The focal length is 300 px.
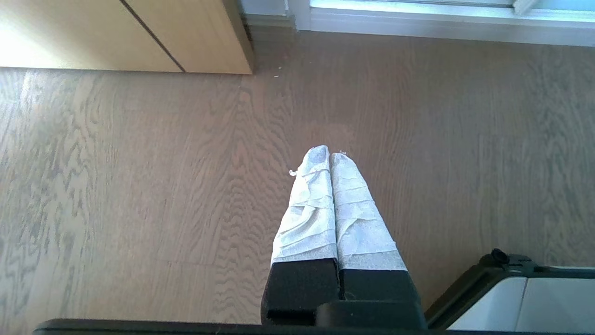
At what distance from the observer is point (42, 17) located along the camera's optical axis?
520 mm

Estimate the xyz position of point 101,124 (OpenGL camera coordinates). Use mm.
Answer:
(-446, 107, -690)

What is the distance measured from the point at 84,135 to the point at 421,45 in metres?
0.796

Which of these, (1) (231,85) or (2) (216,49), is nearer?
(2) (216,49)

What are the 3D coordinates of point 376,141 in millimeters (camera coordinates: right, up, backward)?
(172, 65, -660)

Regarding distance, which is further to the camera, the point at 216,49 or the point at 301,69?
the point at 301,69

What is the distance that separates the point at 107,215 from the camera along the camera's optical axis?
2.150 ft

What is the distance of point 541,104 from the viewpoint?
2.164 ft

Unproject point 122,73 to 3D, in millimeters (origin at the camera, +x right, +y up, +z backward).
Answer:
(-408, 228, -708)

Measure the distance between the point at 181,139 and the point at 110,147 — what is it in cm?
16.3

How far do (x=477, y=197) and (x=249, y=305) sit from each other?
518mm

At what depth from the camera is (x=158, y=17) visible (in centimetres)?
49.8

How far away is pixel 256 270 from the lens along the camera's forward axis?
623 millimetres

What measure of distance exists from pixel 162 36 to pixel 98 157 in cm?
31.7

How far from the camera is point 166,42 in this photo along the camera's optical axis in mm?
567

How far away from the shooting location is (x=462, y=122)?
2.164 feet

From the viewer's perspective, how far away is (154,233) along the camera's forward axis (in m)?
0.644

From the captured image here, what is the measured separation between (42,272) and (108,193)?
209mm

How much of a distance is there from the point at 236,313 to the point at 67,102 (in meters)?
0.613

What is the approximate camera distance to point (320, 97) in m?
0.682
